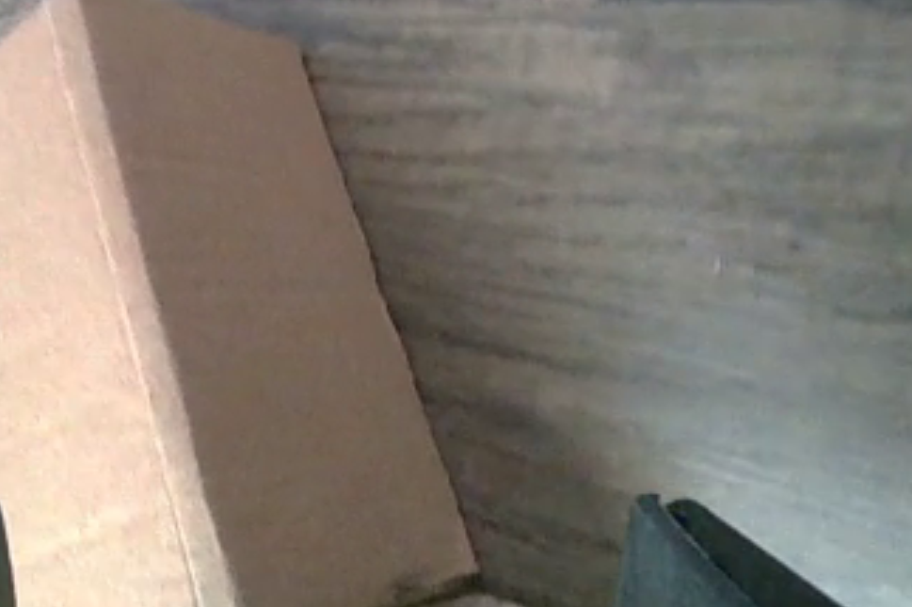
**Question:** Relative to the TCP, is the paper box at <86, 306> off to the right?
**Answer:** no

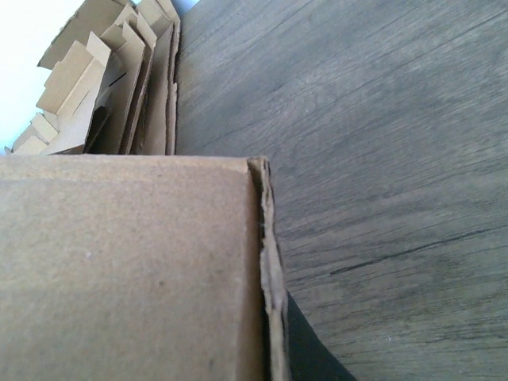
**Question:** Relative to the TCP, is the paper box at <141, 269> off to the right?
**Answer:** no

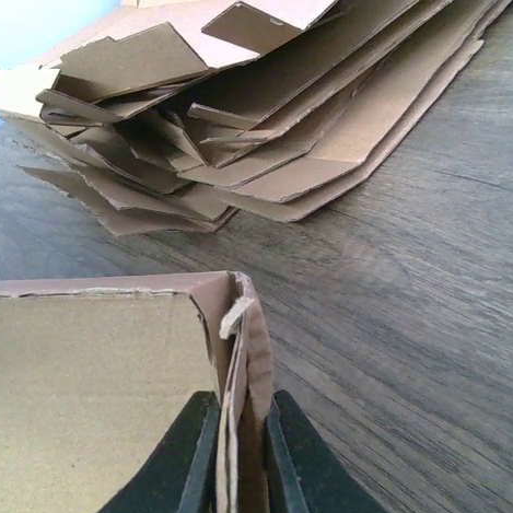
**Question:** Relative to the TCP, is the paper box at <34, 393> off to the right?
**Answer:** no

